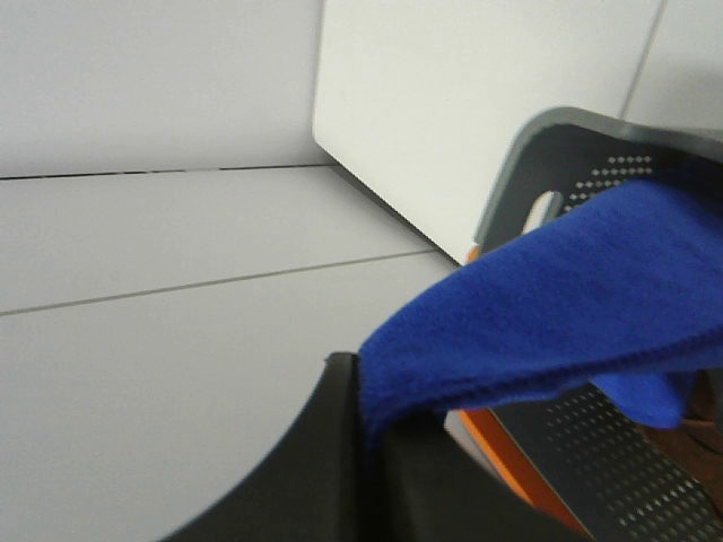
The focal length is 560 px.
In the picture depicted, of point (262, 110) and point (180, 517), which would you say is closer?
point (180, 517)

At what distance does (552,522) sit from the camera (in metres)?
0.06

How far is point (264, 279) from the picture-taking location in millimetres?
664

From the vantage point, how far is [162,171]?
0.91 meters

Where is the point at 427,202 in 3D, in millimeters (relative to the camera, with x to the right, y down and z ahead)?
(95, -61, 778)

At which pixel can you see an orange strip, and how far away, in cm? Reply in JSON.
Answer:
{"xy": [508, 463], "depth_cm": 42.3}

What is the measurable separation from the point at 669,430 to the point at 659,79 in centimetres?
29.0

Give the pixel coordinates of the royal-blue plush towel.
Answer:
(565, 306)

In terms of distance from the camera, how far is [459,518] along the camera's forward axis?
0.06 meters

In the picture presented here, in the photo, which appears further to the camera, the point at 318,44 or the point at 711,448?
the point at 318,44

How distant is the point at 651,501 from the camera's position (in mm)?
417

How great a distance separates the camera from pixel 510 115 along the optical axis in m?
0.63

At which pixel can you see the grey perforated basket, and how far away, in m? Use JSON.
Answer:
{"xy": [542, 158], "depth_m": 0.392}

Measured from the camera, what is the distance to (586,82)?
1.777 ft

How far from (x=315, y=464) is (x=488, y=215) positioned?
0.36 meters

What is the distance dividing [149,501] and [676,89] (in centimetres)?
52.0

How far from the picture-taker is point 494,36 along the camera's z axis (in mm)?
636

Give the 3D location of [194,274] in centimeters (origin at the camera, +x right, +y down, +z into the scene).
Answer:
(-19.3, 3.3, 65.5)

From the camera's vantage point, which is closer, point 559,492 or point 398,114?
point 559,492

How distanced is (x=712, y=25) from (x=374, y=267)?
435 mm
